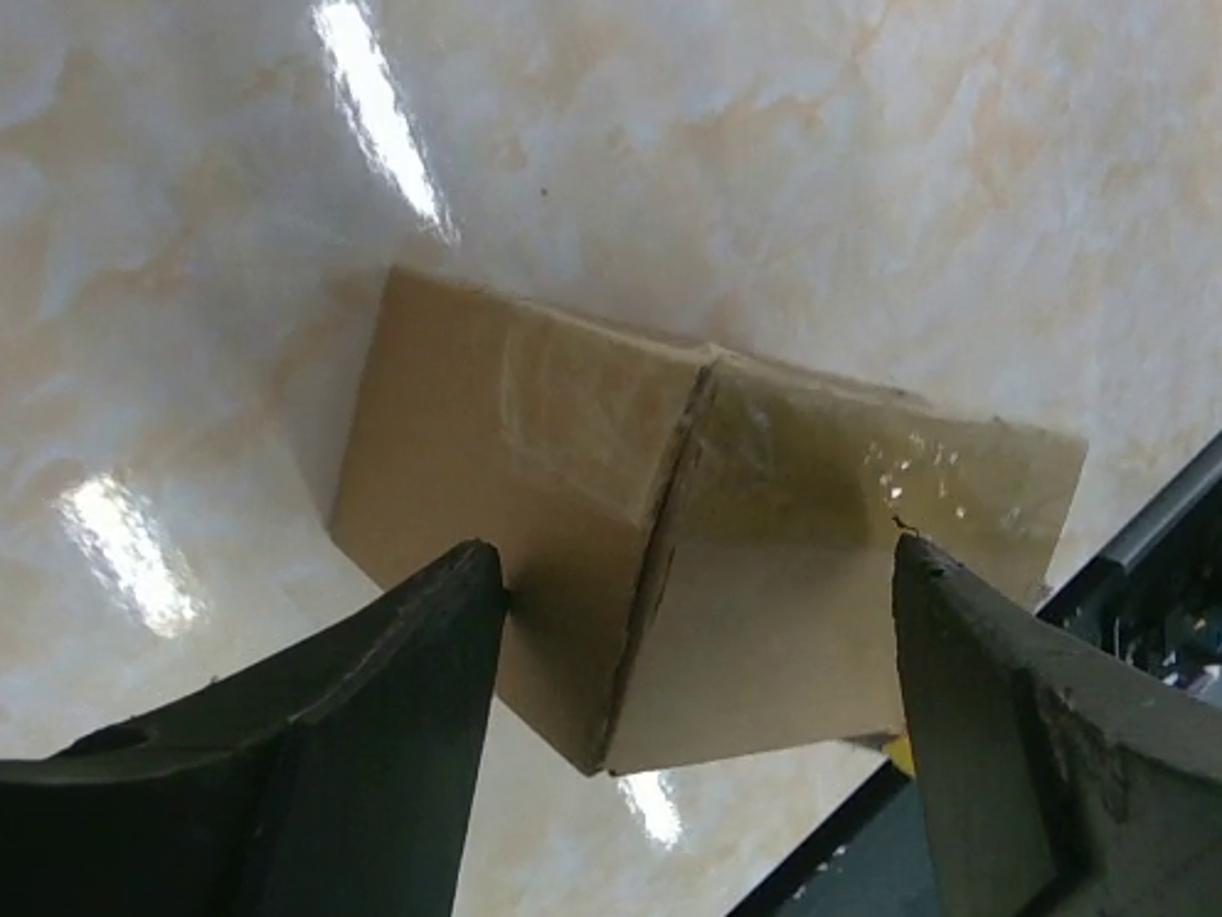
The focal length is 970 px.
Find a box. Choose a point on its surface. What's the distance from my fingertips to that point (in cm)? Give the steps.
Where the fingertips would meet: pixel (693, 564), depth ≈ 14.9 cm
Box: pixel (693, 506), depth ≈ 13.0 cm
Ahead = object depth − fingertip depth = 13.0 − 14.9 = -1.9 cm
Right of the fingertips ≈ 0.0 cm
Down from the fingertips ≈ -1.0 cm
Straight-line distance = √(ahead² + right² + down²) = √((-1.9)² + 0.0² + (-1.0)²) = 2.1 cm
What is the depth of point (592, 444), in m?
0.140
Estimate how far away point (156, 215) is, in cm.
17.0
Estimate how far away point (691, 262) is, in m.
0.251
